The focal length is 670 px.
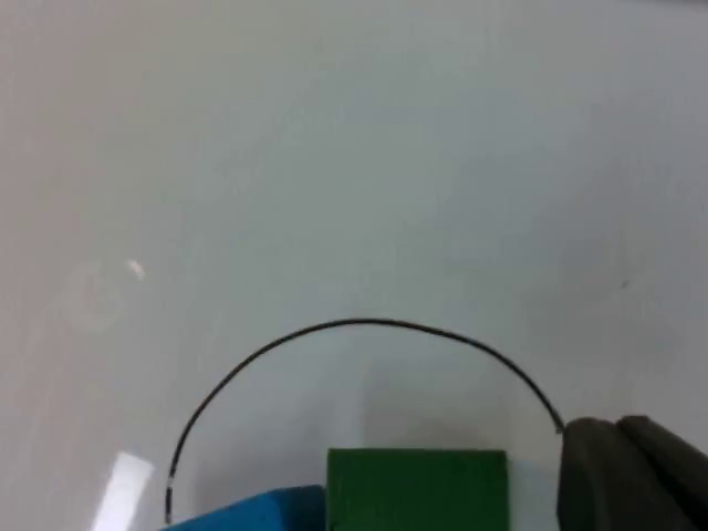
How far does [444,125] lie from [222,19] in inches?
4.57

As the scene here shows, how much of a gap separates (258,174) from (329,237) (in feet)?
0.141

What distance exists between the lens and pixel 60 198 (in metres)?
0.299

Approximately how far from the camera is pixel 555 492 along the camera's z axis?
225 millimetres

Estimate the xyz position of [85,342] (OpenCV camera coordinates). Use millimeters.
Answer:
(-109, 24, 278)

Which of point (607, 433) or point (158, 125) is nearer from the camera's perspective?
point (607, 433)

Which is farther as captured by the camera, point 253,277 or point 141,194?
point 141,194

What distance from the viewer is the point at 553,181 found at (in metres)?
0.253

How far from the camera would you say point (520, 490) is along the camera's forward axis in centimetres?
22.8

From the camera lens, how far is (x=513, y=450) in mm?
232

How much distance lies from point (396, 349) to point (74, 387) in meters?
0.132

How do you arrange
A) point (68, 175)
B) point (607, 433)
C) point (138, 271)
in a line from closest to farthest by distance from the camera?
point (607, 433), point (138, 271), point (68, 175)

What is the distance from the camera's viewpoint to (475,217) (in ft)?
0.839

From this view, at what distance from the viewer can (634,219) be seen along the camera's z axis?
0.243 m

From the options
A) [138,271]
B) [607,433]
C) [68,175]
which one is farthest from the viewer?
[68,175]

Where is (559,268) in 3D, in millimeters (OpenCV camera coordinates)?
(74, -6, 244)

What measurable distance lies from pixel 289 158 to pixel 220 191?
32 millimetres

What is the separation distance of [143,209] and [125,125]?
0.141ft

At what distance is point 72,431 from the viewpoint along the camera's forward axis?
0.269 meters

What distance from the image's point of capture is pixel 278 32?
11.70 inches

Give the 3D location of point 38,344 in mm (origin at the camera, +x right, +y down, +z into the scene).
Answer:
(-131, 25, 282)

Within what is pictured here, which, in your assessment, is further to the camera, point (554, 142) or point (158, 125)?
point (158, 125)

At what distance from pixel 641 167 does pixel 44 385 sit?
0.809 feet
